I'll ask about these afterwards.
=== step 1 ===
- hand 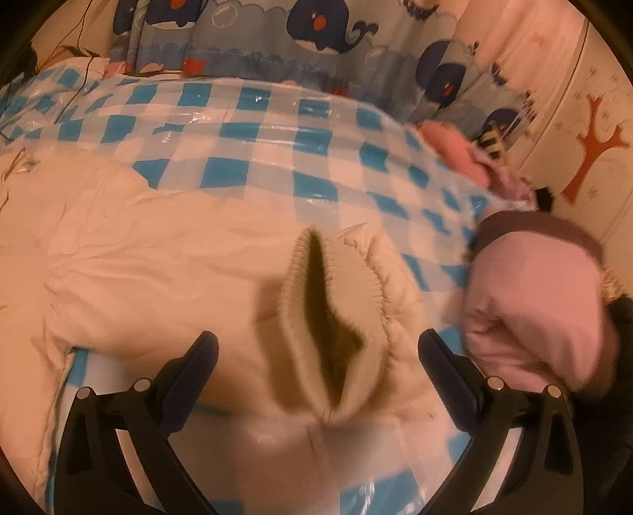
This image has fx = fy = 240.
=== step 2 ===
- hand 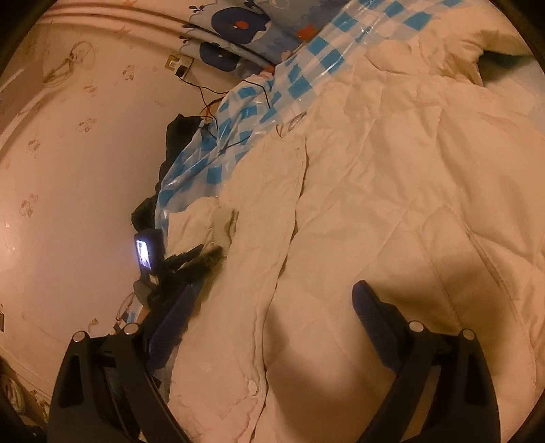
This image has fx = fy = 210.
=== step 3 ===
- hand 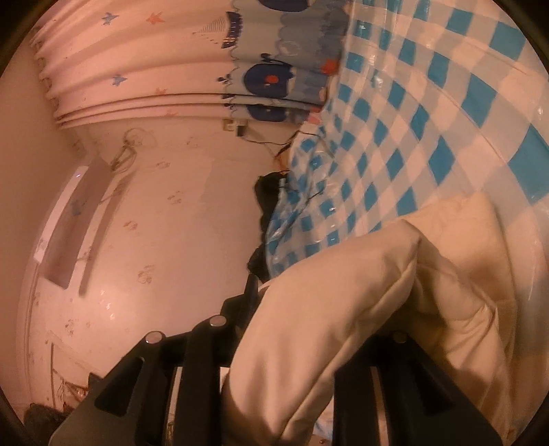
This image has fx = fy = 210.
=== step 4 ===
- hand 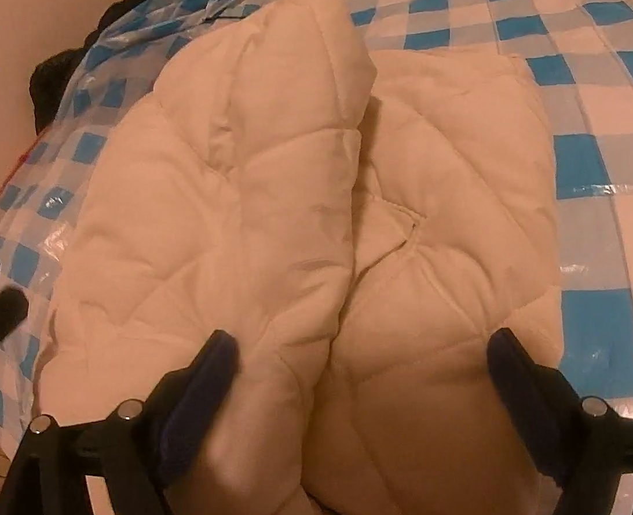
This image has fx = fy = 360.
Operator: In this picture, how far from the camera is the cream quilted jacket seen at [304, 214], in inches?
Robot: 4.6 inches.
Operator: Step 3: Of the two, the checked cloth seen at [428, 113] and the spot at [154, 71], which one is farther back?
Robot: The spot at [154, 71].
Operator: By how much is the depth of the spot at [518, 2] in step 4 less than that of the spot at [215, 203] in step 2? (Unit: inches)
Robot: 6.9 inches.
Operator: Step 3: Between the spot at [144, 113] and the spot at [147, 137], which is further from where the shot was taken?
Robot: The spot at [147, 137].
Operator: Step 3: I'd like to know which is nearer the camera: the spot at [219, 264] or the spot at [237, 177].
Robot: The spot at [219, 264].
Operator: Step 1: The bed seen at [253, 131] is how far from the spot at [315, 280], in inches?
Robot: 12.4 inches.
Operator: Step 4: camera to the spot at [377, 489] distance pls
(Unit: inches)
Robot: 4.0 inches.
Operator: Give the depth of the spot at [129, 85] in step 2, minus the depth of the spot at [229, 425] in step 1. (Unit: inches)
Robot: 28.8 inches.
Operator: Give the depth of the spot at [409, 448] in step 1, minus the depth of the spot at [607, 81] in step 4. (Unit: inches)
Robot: -2.2 inches.
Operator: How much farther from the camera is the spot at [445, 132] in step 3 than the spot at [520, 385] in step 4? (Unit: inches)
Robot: 4.7 inches.
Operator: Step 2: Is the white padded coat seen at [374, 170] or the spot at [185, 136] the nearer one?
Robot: The white padded coat seen at [374, 170].
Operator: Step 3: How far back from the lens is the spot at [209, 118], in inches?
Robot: 44.8 inches.
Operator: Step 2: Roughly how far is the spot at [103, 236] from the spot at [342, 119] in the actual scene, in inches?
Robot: 35.1 inches.
